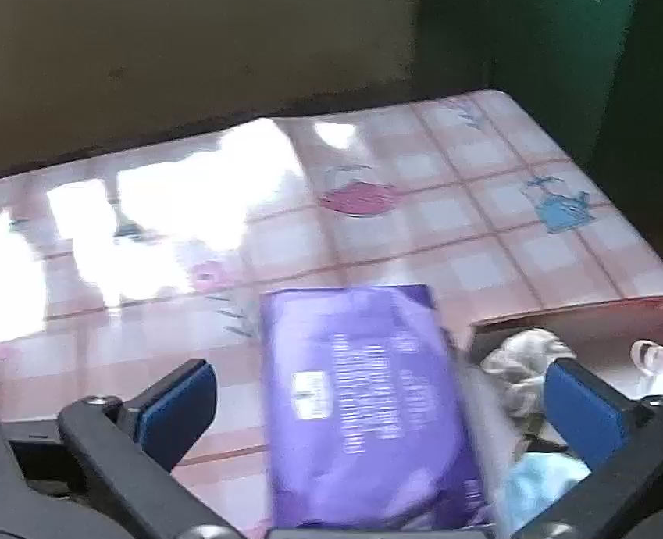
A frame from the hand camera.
**Question:** Find a purple soft packet and give the pixel. Return JSON.
**Answer:** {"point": [365, 404]}

**Question:** the camera and the cardboard box less than 30 in apart? Return JSON.
**Answer:** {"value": true}

**Question:** Give a pixel on the pink checked plastic cloth, and its distance along the optical axis in inches. Return JSON.
**Answer:** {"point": [71, 233], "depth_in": 17.9}

